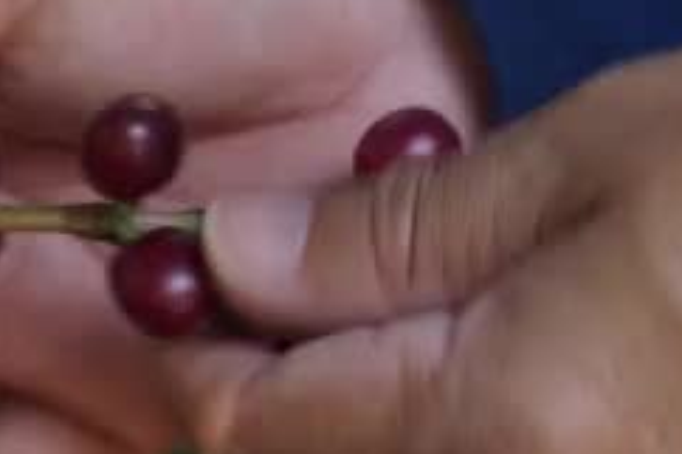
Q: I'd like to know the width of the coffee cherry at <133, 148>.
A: 1.2 cm
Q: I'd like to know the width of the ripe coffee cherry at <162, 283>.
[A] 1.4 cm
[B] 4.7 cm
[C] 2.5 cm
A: A
